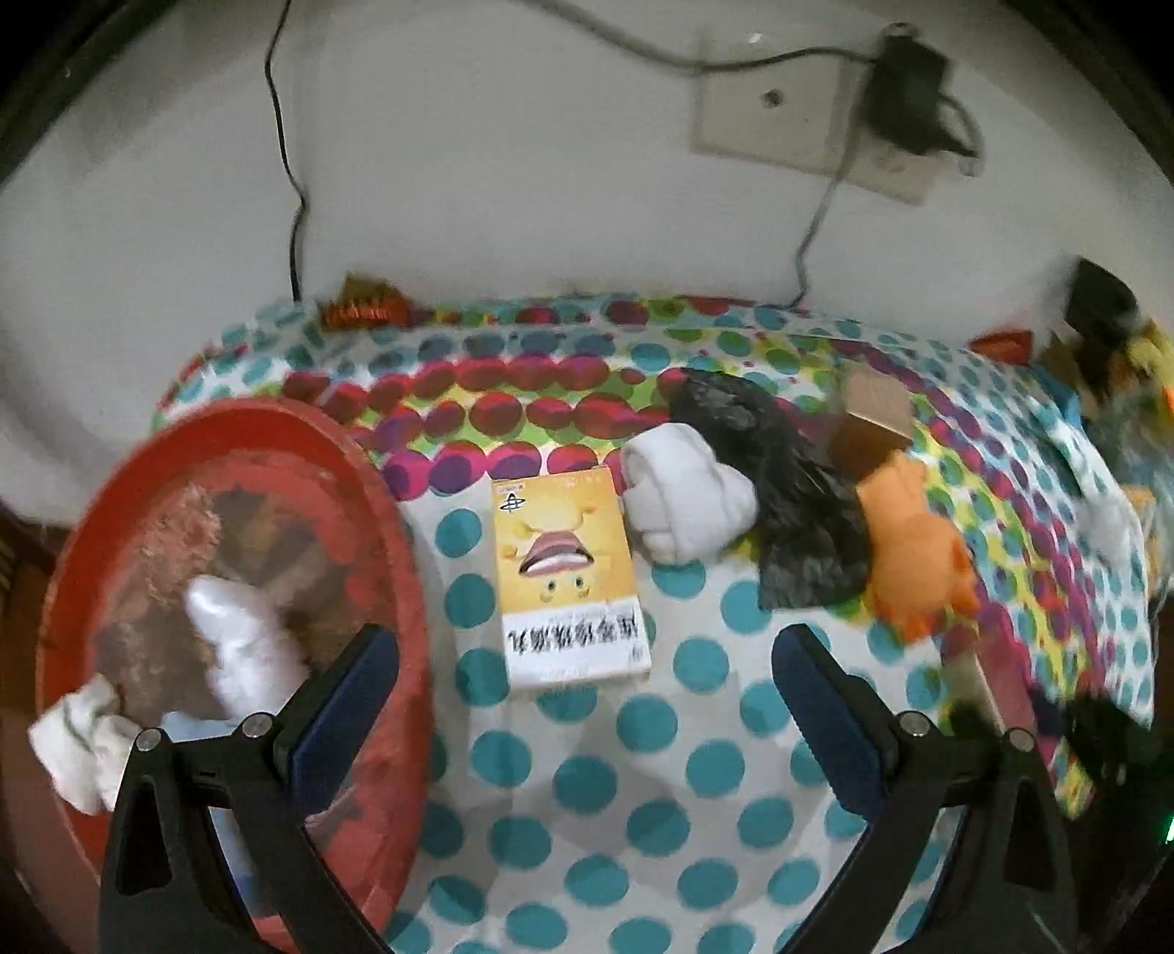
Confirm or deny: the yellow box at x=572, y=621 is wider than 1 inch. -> Yes
